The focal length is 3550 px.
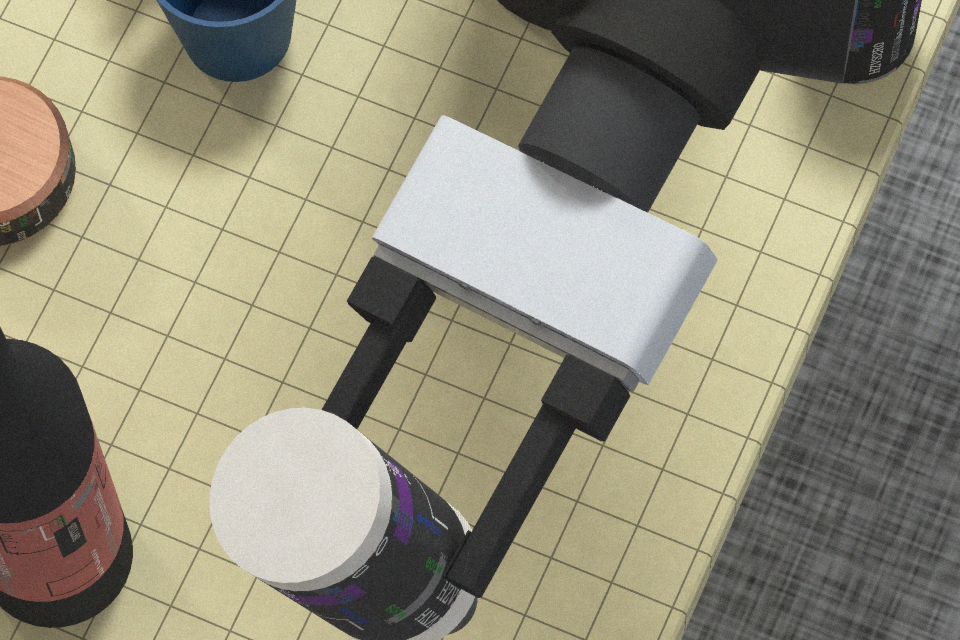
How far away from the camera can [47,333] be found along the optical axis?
1.813 meters

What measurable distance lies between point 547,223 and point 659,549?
38.3 centimetres

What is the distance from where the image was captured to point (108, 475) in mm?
1676

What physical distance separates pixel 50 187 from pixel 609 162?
48.9 cm

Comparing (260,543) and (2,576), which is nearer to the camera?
(260,543)

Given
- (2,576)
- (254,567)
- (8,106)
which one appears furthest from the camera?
(8,106)

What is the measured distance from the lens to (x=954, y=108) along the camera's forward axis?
2.599m

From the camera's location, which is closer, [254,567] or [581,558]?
[254,567]

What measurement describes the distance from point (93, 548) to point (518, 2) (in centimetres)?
38.4

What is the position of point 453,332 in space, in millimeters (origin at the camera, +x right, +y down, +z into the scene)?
(-14, 6, 1807)

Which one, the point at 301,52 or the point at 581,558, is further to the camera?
the point at 301,52

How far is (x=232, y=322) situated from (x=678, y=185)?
0.241 meters

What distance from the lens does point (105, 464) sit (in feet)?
5.476

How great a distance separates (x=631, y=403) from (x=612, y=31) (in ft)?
1.378

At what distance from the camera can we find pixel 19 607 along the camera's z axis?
1.729m

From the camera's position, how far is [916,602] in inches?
96.43

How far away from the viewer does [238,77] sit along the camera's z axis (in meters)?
1.861

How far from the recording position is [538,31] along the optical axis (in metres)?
1.875

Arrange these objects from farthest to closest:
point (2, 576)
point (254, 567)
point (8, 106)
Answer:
point (8, 106)
point (2, 576)
point (254, 567)

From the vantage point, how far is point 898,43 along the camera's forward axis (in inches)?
71.86

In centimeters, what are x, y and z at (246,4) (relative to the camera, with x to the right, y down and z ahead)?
(-12.4, -16.7, 188.1)

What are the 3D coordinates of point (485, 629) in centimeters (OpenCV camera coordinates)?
(0.3, 15.2, 174.4)

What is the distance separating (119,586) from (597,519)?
239 mm
